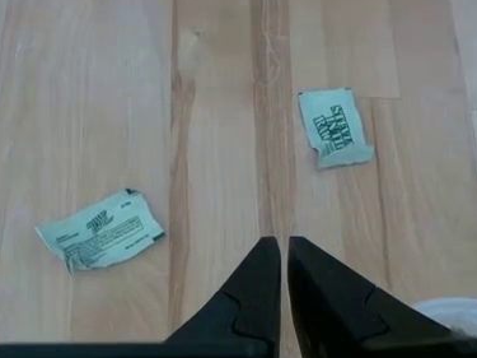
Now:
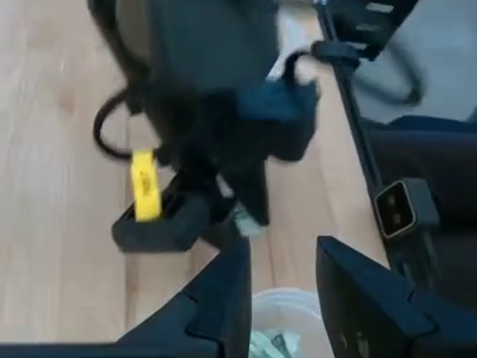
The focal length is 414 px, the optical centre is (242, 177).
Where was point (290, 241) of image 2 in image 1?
[411, 184]
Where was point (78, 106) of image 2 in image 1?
out of view
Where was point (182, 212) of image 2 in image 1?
moved
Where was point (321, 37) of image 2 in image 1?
out of view
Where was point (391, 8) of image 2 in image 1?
out of view
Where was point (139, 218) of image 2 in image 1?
moved
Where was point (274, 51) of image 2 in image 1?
moved
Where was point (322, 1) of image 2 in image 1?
out of view
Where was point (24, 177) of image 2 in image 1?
[25, 71]
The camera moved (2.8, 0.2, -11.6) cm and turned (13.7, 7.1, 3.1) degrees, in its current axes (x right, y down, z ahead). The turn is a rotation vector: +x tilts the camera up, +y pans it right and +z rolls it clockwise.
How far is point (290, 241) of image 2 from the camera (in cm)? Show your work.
Same point in image 1: (411, 184)
Lens distortion: small
Without the rotation = (411, 184) rotated by (-13.7, -7.1, -3.1) degrees = (360, 275)
Parallax in x = 360 - 290 = 70 px
Pixels from centre = 360 - 242 = 118 px
Depth = (focal length * move right - pixels from centre * move ahead) / parallax = (414 * 2.8 - 118 * (-11.6)) / 70 = (1159.2 - (-1368.8)) / 70 = 2528 / 70 = 36.1 cm
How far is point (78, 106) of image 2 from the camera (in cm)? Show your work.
Same point in image 1: out of view, so can't triangulate
Depth ≈ 37.4 cm
